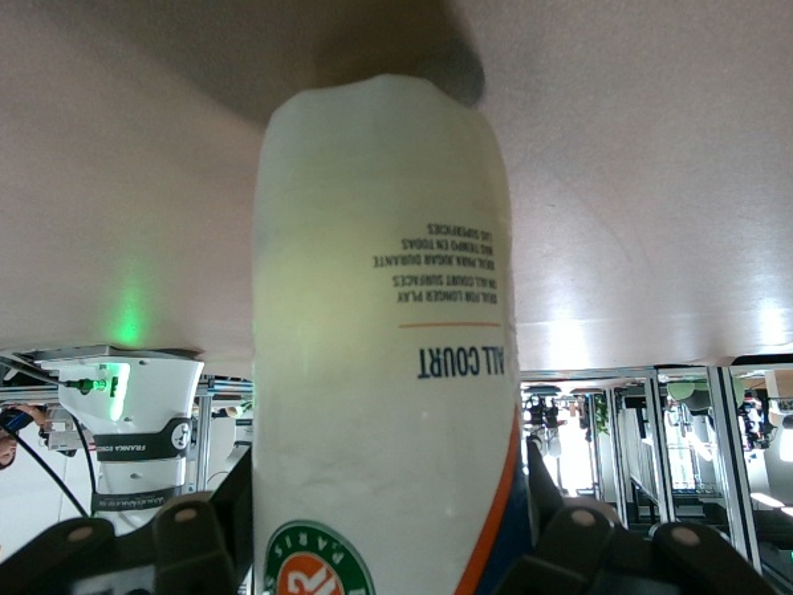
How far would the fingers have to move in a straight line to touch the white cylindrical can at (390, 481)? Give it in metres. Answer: Approximately 0.061 m.
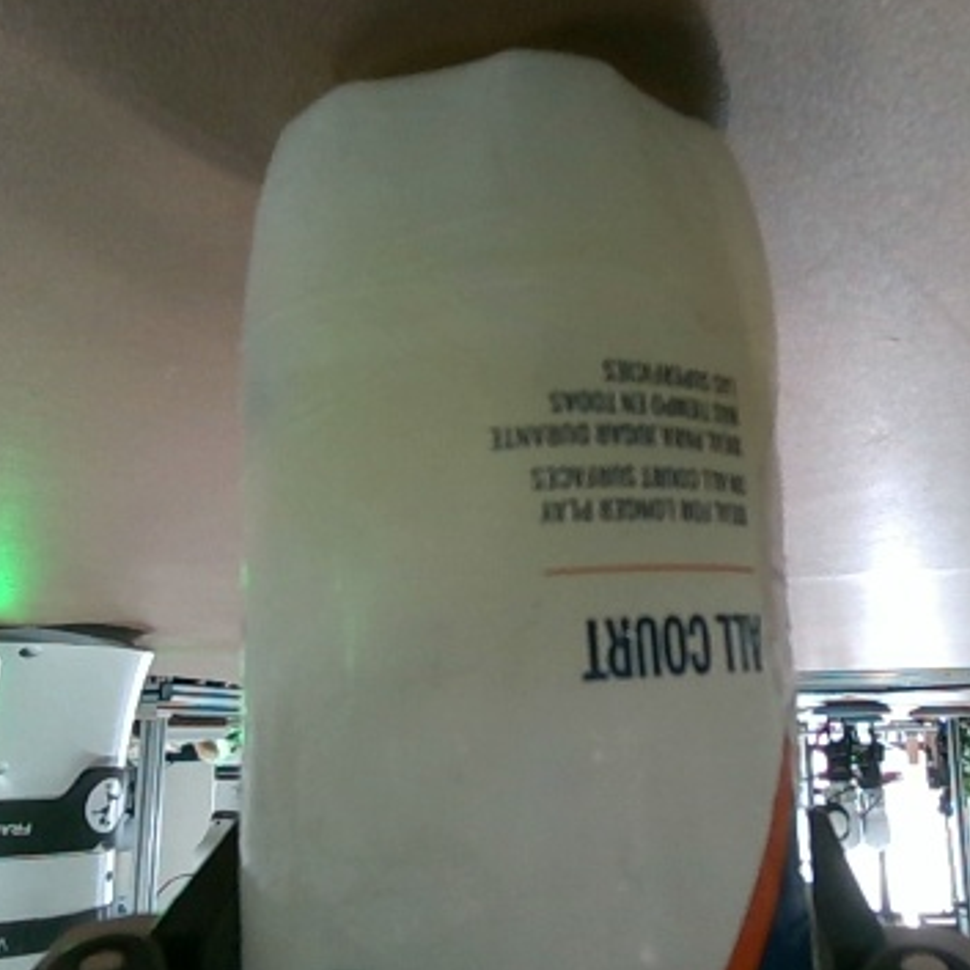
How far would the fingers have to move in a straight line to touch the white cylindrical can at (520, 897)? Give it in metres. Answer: Approximately 0.064 m.
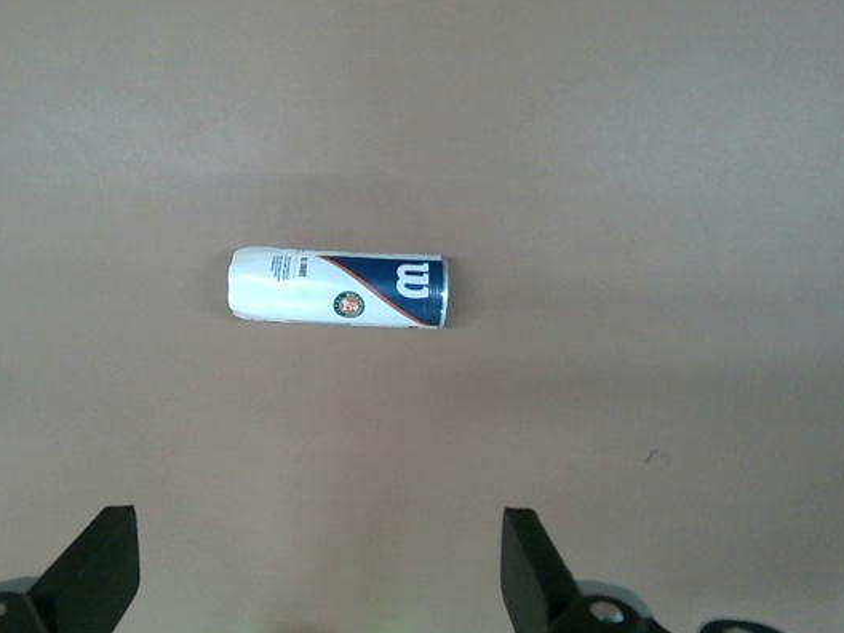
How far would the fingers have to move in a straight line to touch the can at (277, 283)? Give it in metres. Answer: Approximately 0.439 m.
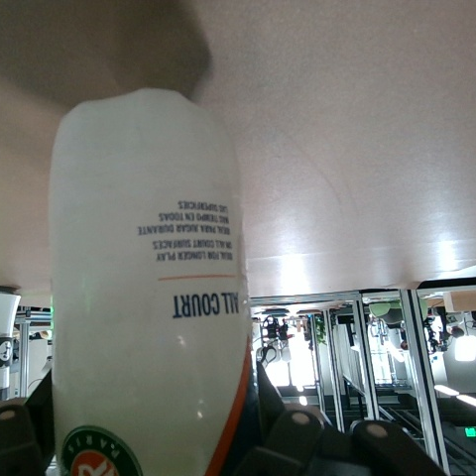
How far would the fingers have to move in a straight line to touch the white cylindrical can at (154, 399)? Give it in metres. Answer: Approximately 0.066 m.
